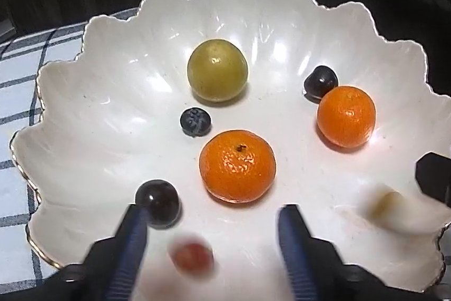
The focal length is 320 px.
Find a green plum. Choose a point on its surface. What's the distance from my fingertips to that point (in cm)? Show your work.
Where the fingertips would meet: pixel (210, 214), depth ≈ 13.1 cm
Green plum: pixel (217, 70), depth ≈ 23.9 cm
Forward = object depth - fingertip depth = 23.9 - 13.1 = 10.8 cm
Right of the fingertips ≈ 0.6 cm
Down from the fingertips ≈ -7.9 cm
Distance = √(forward² + right² + down²) = √(10.8² + 0.6² + (-7.9)²) = 13.4 cm
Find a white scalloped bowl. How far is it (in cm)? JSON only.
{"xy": [90, 109], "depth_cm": 23.0}
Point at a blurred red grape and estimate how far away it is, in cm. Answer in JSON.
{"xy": [194, 258], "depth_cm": 18.0}
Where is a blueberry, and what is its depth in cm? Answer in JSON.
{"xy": [195, 120], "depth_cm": 23.6}
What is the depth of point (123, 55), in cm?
25.5
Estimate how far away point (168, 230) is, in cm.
19.4
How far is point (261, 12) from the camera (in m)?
0.280
